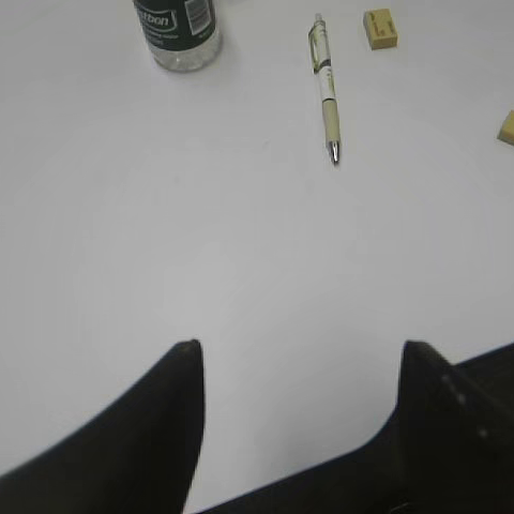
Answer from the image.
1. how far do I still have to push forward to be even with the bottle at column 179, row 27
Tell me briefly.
31.4 centimetres forward.
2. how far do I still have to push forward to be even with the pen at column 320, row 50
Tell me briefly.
35.2 centimetres forward.
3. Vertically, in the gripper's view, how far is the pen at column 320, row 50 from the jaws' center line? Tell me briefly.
About 6.0 centimetres up.
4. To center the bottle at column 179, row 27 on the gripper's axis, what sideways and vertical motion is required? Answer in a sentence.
It's 8.4 centimetres to the left and 7.7 centimetres up in the gripper's frame.
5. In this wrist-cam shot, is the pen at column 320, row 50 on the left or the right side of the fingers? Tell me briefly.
Pretty sure it's right.
